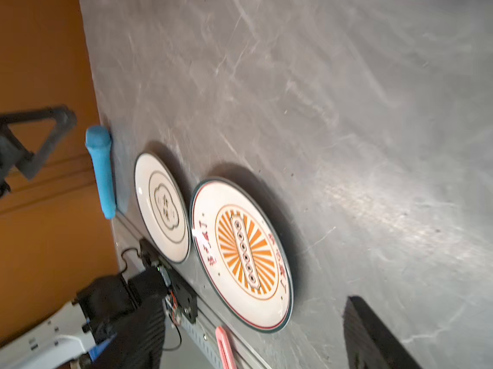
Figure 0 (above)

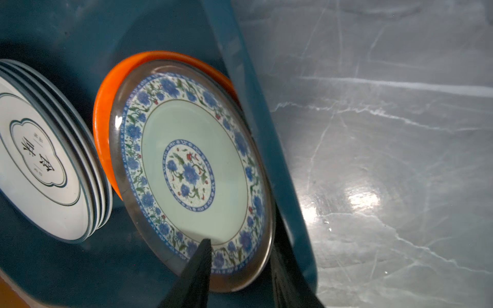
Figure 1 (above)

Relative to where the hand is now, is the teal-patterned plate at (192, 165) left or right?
left

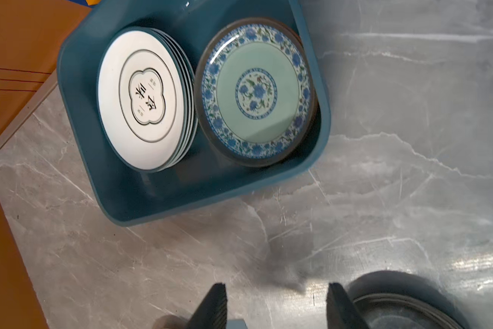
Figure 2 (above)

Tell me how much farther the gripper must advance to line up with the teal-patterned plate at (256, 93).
22.8 cm

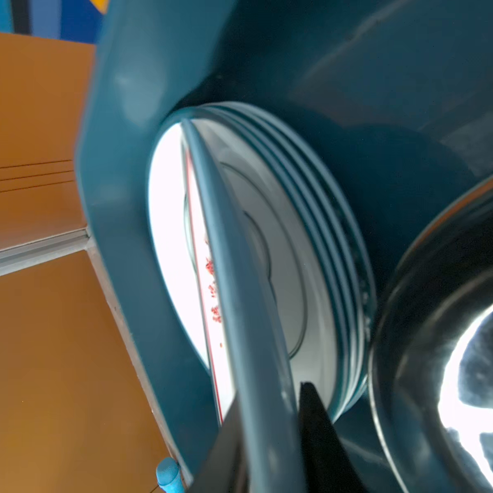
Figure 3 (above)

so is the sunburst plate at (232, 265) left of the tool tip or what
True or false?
true

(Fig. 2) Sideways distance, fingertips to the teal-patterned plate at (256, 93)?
left: 1.8 cm

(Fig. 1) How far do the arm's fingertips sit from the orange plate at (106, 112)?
13.5 cm

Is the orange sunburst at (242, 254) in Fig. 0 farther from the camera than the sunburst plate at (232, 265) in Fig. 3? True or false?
true

